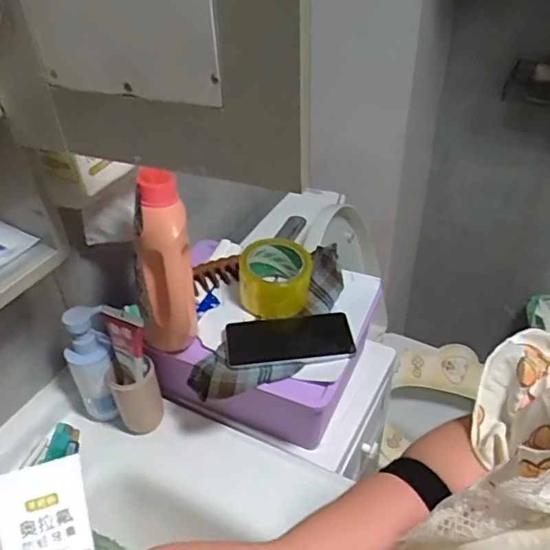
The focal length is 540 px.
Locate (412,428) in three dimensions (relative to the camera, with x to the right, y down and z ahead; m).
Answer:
(0.354, 0.395, 1.397)

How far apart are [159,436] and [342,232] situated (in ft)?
2.043

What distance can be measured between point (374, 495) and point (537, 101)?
1.176m

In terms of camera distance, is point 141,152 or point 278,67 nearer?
point 278,67

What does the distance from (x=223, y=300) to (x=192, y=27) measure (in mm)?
473

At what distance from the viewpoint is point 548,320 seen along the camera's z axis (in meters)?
1.471

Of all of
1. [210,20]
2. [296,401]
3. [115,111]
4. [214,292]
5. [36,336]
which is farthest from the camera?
[214,292]

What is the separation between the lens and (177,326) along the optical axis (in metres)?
0.664

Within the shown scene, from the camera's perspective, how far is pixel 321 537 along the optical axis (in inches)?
12.11

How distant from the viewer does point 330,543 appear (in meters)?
0.304

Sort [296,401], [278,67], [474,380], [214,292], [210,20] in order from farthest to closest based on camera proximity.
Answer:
[474,380] → [214,292] → [296,401] → [278,67] → [210,20]

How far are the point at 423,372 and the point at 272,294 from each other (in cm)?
70.8

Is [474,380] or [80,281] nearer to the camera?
[80,281]

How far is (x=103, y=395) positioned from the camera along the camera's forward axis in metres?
0.724

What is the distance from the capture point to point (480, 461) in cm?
34.5

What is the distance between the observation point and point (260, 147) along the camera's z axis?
1.283 ft

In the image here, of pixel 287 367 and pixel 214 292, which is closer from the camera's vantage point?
pixel 287 367

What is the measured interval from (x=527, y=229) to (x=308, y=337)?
39.25 inches

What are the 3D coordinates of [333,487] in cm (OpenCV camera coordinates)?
(7.3, 26.5, 67.6)

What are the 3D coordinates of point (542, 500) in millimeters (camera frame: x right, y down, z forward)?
(109, 92, 222)

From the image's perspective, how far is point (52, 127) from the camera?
448mm

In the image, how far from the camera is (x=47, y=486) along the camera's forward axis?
288mm

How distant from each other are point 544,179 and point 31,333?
50.17 inches
